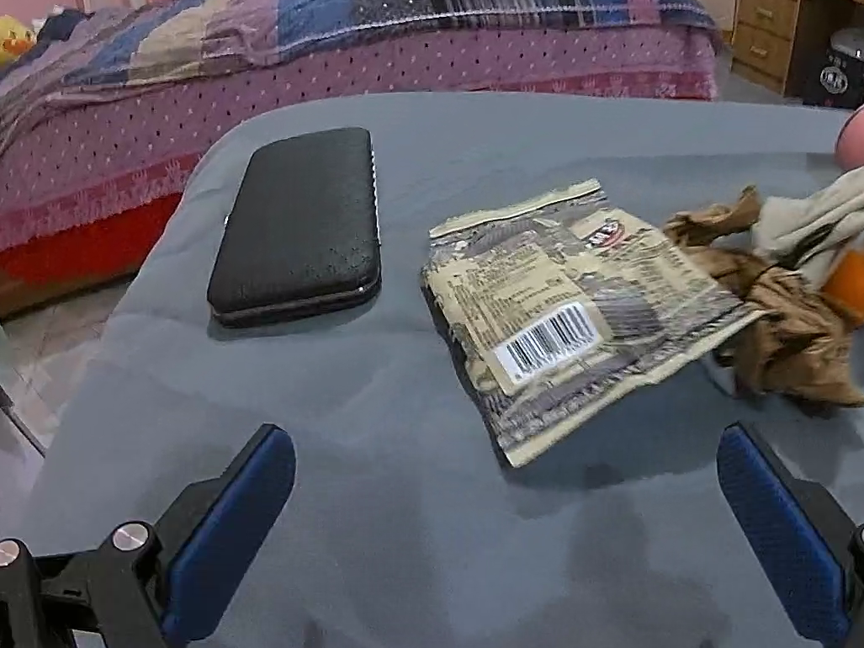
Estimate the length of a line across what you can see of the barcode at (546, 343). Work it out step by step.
True size ~ 3.3 cm
Edge pixels: (502, 366), (591, 320)
Size in the image = sqrt((591 - 502)**2 + (366 - 320)**2) = 100 px
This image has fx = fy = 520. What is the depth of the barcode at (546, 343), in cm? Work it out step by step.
Depth = focal length * true size / size in the image = 520 * 3.3 / 100 = 17.2 cm
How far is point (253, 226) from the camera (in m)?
0.237
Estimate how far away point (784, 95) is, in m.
2.022
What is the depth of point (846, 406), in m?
0.154
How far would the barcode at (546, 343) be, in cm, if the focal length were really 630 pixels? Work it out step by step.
Depth = focal length * true size / size in the image = 630 * 3.3 / 100 = 20.8 cm
